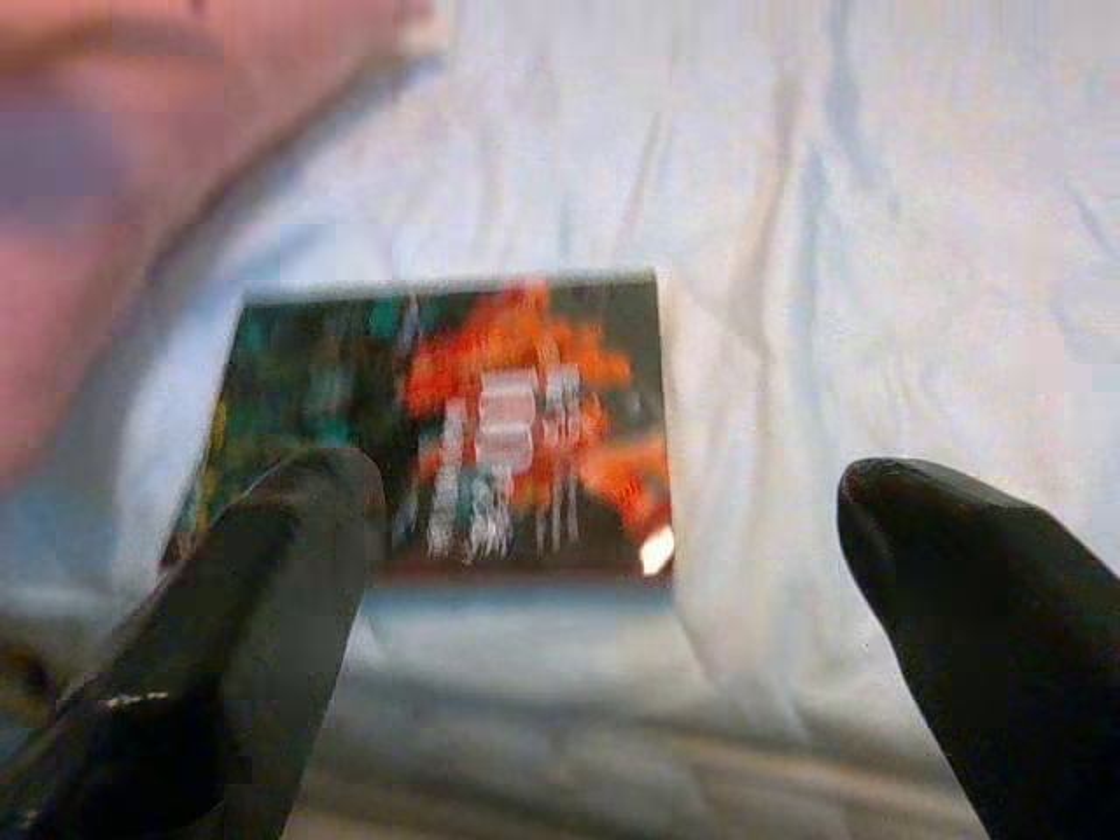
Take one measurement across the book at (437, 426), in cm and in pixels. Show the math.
Physical size ≈ 19.0 cm
Edge pixels: (212, 426), (664, 426)
Size in pixels = 664 − 212 = 452 px
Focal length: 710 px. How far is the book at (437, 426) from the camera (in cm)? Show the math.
Distance from the camera = focal length × physical size ÷ size in pixels = 710 × 19.0 ÷ 452 = 29.8 cm
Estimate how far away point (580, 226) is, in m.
0.349
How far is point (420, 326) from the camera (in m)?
0.311
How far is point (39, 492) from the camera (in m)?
0.320
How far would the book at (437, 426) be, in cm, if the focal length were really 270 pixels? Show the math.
Distance from the camera = focal length × physical size ÷ size in pixels = 270 × 19.0 ÷ 452 = 11.3 cm
